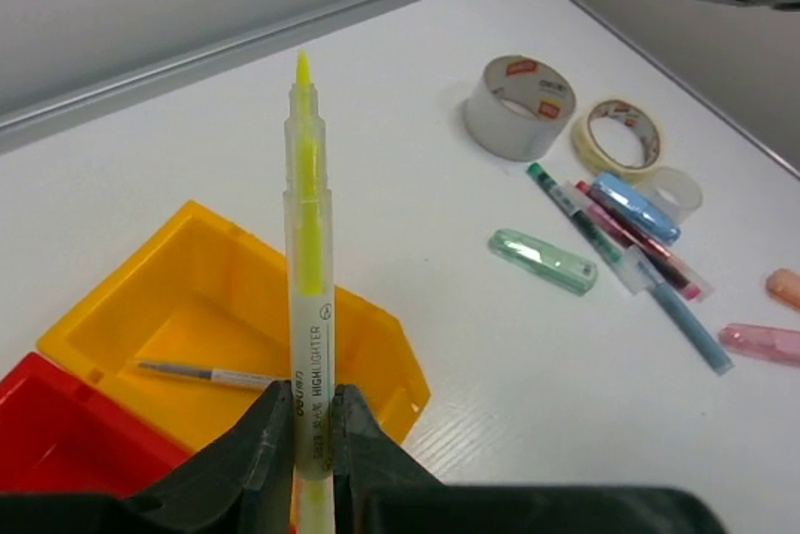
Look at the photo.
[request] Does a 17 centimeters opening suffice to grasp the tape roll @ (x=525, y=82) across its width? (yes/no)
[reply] Yes
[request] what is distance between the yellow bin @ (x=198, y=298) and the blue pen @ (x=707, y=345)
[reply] About 37.8 centimeters
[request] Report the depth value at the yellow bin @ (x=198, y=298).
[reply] About 38.3 centimeters
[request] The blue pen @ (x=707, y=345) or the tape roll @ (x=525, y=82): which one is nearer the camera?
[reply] The blue pen
